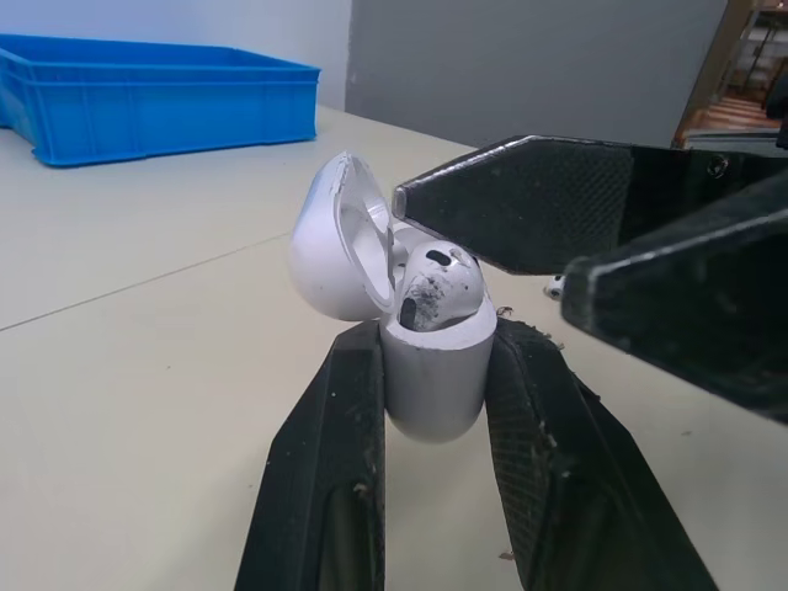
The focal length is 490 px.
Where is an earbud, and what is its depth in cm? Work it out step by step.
Position in the image: (441, 288)
Edge pixels: (400, 286), (483, 286)
Span in the image = 483 − 400 = 83 px
Real span ≈ 1.3 cm
Distance from the camera = focal length × real span / span in the image = 490 × 1.3 / 83 = 7.7 cm
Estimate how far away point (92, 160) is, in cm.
41.6
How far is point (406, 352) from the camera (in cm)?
7.5
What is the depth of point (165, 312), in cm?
24.3
